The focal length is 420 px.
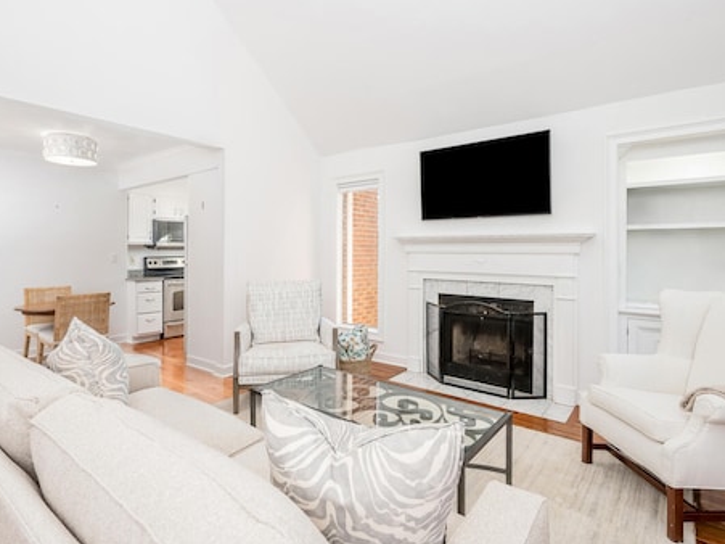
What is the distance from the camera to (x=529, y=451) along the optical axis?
2650 millimetres

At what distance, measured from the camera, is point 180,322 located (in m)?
6.06

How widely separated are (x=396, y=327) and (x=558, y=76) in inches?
106

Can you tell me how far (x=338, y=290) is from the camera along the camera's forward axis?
4.99 metres

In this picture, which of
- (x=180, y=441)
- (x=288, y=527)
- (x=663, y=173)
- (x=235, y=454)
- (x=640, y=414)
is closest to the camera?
(x=288, y=527)

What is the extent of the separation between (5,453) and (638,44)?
12.4 ft

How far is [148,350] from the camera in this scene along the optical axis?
17.1 feet

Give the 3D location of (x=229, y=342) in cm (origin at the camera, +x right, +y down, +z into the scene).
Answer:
(-130, 66, 406)

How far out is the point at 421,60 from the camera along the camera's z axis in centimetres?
337

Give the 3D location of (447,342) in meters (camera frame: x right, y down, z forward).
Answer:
(0.80, 0.65, 4.09)

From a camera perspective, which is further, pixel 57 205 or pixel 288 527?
pixel 57 205

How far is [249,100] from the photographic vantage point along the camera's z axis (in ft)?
13.4

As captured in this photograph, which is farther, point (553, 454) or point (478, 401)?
point (478, 401)

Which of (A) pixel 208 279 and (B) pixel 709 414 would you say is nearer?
(B) pixel 709 414

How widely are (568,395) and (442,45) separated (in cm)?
293

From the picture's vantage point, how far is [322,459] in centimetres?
84

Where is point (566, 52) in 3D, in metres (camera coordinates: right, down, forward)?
(1.44, -1.57, 2.96)

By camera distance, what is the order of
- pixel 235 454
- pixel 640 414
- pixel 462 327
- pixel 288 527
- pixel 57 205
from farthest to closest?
pixel 57 205
pixel 462 327
pixel 640 414
pixel 235 454
pixel 288 527

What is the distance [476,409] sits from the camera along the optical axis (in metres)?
2.25

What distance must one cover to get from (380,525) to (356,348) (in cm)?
294

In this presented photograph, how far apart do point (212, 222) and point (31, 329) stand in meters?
2.04

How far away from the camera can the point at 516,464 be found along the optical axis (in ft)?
8.17

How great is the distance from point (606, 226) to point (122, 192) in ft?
19.1
